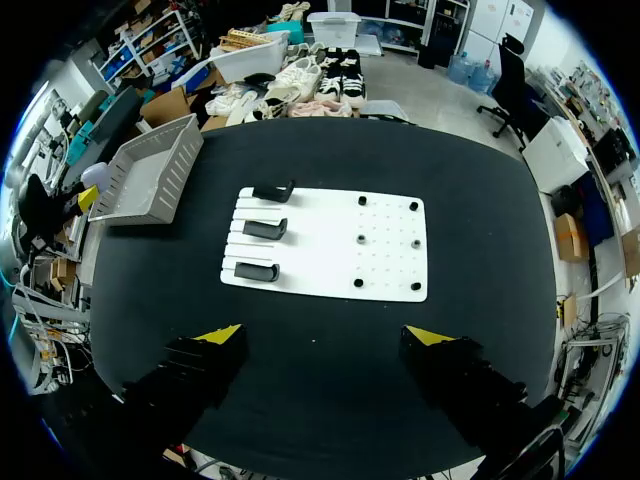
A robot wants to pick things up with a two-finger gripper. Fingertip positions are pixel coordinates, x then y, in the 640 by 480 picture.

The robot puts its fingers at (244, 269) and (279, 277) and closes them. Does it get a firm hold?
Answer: No

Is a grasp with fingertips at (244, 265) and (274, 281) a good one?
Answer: No

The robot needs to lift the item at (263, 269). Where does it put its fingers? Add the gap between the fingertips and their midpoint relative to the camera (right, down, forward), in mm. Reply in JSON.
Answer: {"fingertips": [[259, 289], [263, 259]], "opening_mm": 41, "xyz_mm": [-85, 32, 279]}

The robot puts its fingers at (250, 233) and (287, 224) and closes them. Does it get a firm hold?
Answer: No

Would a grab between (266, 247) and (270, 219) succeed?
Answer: Yes

